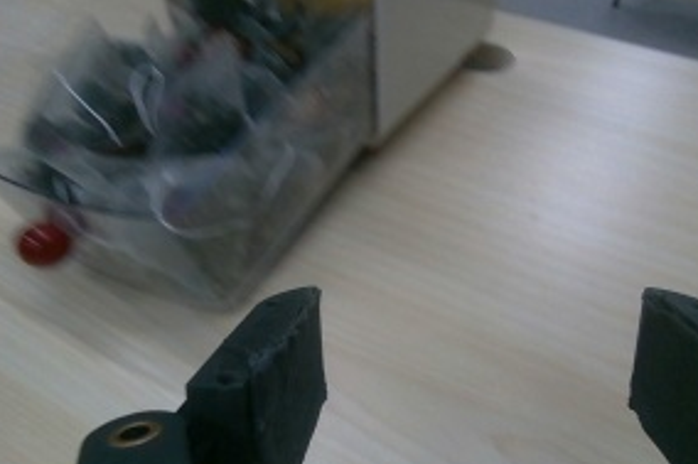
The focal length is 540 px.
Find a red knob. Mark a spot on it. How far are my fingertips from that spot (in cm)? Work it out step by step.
Where the fingertips would meet: at (471, 315), depth ≈ 11.2 cm
Red knob: at (45, 241), depth ≈ 18.8 cm
Forward = object depth - fingertip depth = 18.8 - 11.2 = 7.6 cm
Right of the fingertips ≈ -14.5 cm
Down from the fingertips ≈ -2.2 cm
Total distance = √(forward² + right² + down²) = √(7.6² + (-14.5)² + (-2.2)²) = 16.5 cm
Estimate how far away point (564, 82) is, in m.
0.351
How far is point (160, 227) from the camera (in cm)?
16.9
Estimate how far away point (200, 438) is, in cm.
6.9
